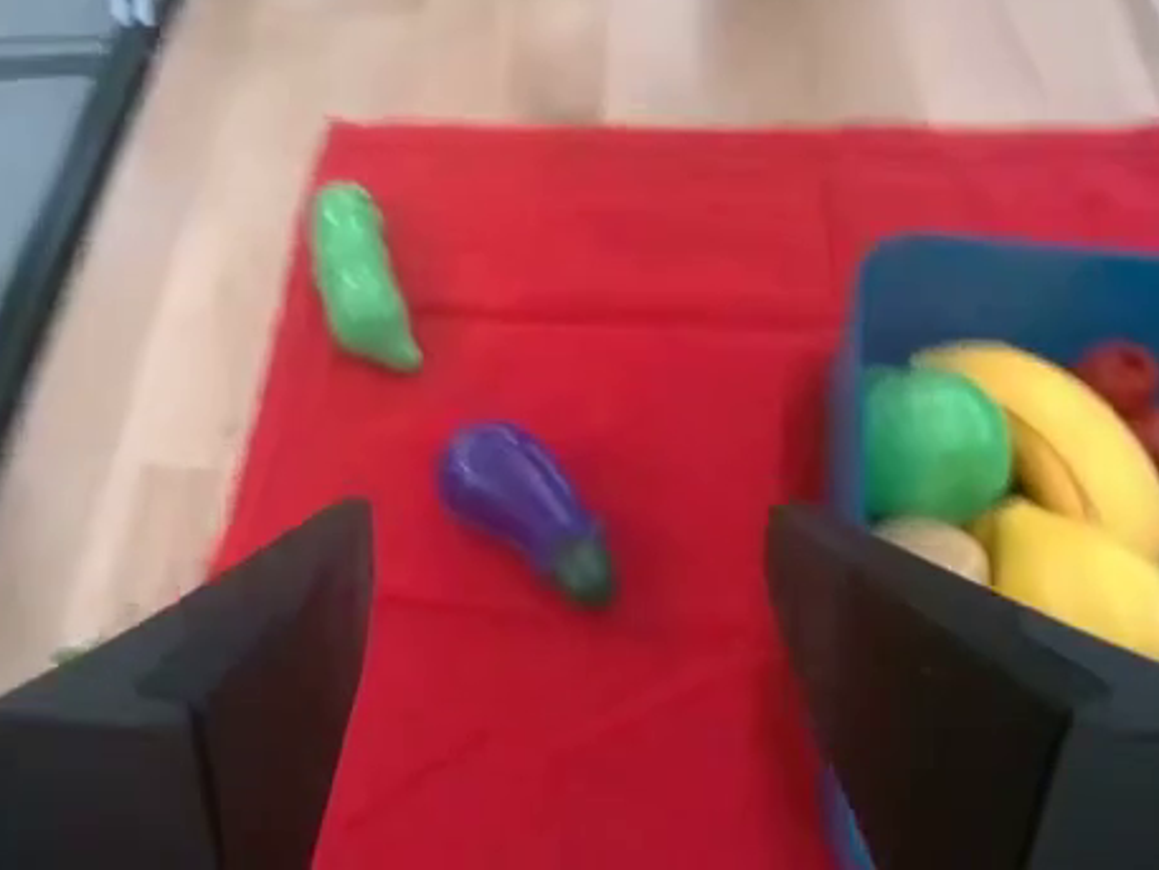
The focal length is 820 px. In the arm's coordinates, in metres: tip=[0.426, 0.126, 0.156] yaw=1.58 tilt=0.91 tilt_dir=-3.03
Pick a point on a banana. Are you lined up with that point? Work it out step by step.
Banana: pixel (1089, 475)
Going straight down, the gripper lands at: (603, 750)
Gap right in the picture ≈ 0.150 m
Gap up in the picture ≈ 0.070 m
Picture right, in the arm's axes = (cos(yaw), sin(yaw)) = (cos(1.58), sin(1.58)) = (-0.009, 1.000)
Picture up, in the arm's axes = (-sin(yaw), cos(yaw)) = (-1.000, -0.009)
Move = gap right × picture right + gap up × picture up = 0.150 × (-0.009, 1.000) + 0.070 × (-1.000, -0.009) = (-0.071, 0.149) m
Goal = tip + move = (0.426, 0.126) + (-0.071, 0.149) = (0.355, 0.275) m
Length of the move = √((-0.071)² + 0.149²) = 0.165 m
Lined up (within 0.02 m)? 0.165 ≥ 0.02, so no
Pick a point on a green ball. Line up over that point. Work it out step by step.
Green ball: pixel (937, 424)
Going straight down, the gripper lands at: (603, 750)
Gap right in the picture ≈ 0.103 m
Gap up in the picture ≈ 0.080 m
Picture right, in the arm's axes = (cos(yaw), sin(yaw)) = (cos(1.58), sin(1.58)) = (-0.009, 1.000)
Picture up, in the arm's axes = (-sin(yaw), cos(yaw)) = (-1.000, -0.009)
Move = gap right × picture right + gap up × picture up = 0.103 × (-0.009, 1.000) + 0.080 × (-1.000, -0.009) = (-0.081, 0.102) m
Goal = tip + move = (0.426, 0.126) + (-0.081, 0.102) = (0.345, 0.228) m
Length of the move = √((-0.081)² + 0.102²) = 0.130 m
Lined up before the move (within 0.02 m)? 0.130 ≥ 0.02, so no
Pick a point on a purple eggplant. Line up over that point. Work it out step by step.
Purple eggplant: pixel (500, 480)
Going straight down, the gripper lands at: (603, 750)
Gap right in the picture ≈ -0.029 m
Gap up in the picture ≈ 0.079 m
Picture right, in the arm's axes = (cos(yaw), sin(yaw)) = (cos(1.58), sin(1.58)) = (-0.009, 1.000)
Picture up, in the arm's axes = (-sin(yaw), cos(yaw)) = (-1.000, -0.009)
Move = gap right × picture right + gap up × picture up = -0.029 × (-0.009, 1.000) + 0.079 × (-1.000, -0.009) = (-0.079, -0.030) m
Goal = tip + move = (0.426, 0.126) + (-0.079, -0.030) = (0.347, 0.096) m
Length of the move = √((-0.079)² + (-0.030)²) = 0.085 m
Lined up before the move (within 0.02 m)? 0.085 ≥ 0.02, so no
